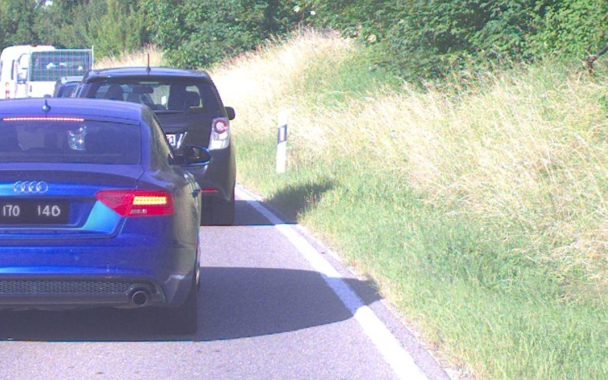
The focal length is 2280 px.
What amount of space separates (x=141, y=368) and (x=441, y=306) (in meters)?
3.07

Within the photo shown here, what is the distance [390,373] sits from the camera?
39.1 ft

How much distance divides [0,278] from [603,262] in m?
5.30

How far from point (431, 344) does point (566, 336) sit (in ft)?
4.06

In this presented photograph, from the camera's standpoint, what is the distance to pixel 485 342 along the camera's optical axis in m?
12.4

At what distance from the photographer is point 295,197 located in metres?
27.6

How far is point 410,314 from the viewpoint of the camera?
15.0m

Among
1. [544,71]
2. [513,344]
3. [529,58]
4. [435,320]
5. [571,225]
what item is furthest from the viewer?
[529,58]

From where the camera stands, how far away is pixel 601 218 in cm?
1693

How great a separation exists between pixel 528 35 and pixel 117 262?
28.8 metres

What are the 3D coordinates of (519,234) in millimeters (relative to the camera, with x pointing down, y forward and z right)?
(389, 20053, 1887)

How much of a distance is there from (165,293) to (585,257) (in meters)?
5.62

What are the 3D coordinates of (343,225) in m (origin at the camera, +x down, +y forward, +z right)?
(0.34, 22.37, 0.39)

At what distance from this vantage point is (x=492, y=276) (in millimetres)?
16330

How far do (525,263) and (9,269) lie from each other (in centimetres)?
587

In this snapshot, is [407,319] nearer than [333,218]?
Yes

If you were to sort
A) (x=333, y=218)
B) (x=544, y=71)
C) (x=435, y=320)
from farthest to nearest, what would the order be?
(x=544, y=71), (x=333, y=218), (x=435, y=320)

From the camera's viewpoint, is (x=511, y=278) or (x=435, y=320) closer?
(x=435, y=320)

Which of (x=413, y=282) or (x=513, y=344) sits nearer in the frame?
(x=513, y=344)

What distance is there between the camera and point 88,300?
488 inches

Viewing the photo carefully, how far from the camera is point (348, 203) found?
79.2 feet

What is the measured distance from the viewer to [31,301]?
489 inches

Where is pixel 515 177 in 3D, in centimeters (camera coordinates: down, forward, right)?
(-13, 2235, 206)
